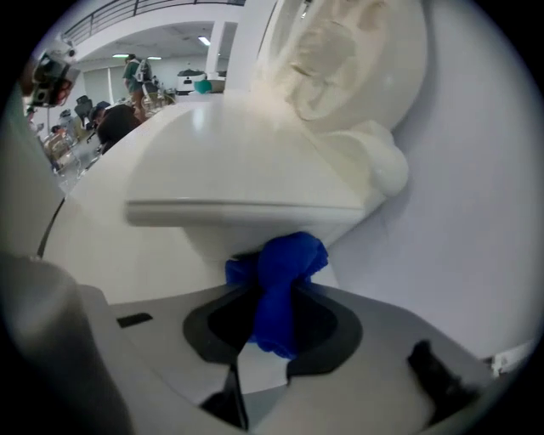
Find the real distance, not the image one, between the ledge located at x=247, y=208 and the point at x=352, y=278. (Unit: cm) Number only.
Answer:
13.9
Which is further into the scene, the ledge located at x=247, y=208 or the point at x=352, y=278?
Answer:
point at x=352, y=278
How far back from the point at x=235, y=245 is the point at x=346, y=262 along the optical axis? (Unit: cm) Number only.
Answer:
4.0
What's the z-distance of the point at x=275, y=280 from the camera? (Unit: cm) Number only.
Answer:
7.4
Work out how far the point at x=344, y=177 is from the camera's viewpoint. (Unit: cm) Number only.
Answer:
8.7
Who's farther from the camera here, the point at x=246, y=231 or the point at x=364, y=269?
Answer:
point at x=364, y=269
